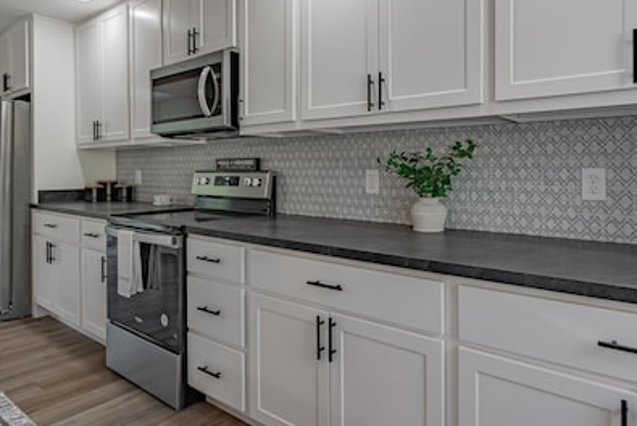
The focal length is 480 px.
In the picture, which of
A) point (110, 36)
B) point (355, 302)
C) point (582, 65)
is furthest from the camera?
point (110, 36)

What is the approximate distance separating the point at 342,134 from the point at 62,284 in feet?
8.00

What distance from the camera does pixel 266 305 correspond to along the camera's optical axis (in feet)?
6.65

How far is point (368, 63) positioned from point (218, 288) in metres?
1.19

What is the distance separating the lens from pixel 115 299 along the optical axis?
9.46 ft

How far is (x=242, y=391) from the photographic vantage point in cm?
219

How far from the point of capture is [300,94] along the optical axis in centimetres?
225

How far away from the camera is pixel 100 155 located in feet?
14.3

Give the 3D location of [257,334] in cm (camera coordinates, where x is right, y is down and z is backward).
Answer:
(-25, 50, -209)

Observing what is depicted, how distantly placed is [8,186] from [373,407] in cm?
349

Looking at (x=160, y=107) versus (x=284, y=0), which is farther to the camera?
(x=160, y=107)

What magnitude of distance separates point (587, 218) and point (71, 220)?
3.23m

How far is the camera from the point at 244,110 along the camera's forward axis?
2.53 meters

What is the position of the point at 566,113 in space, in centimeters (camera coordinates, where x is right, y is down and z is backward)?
(87, -35, -159)

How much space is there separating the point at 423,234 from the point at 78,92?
336cm

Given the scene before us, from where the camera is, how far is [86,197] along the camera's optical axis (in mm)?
4253

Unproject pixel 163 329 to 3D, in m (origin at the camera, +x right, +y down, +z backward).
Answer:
(-0.76, 0.57, -2.55)

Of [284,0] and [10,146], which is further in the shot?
[10,146]

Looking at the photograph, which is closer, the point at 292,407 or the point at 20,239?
the point at 292,407

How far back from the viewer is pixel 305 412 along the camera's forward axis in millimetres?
1925

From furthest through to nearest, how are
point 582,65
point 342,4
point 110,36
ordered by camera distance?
point 110,36 → point 342,4 → point 582,65

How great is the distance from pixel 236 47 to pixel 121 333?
66.7 inches

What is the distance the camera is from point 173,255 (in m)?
2.45
